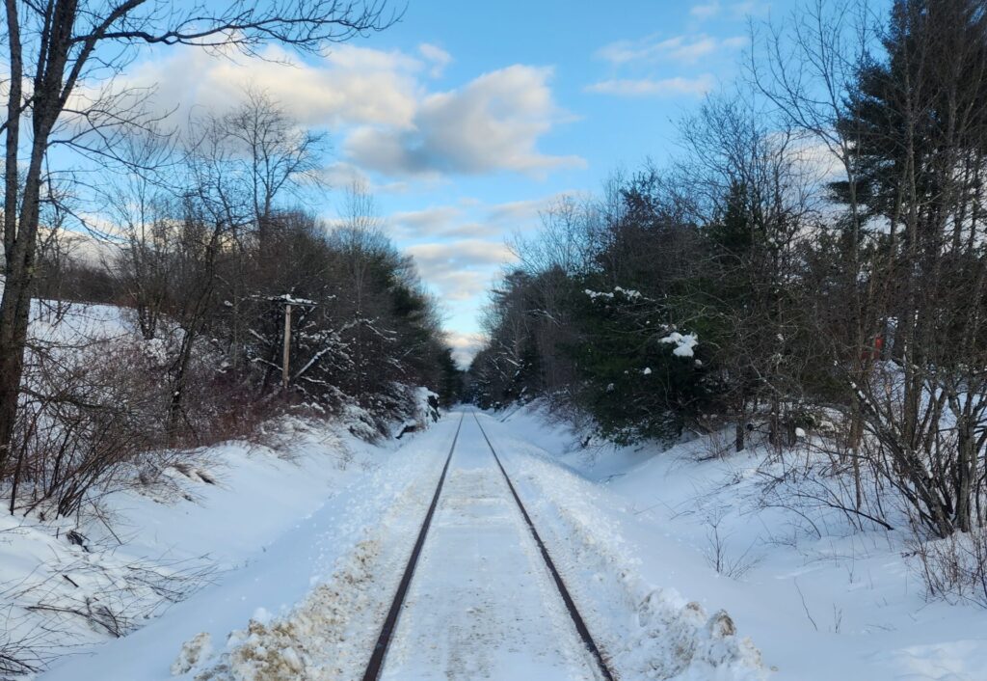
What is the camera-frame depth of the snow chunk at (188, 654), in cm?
459.0
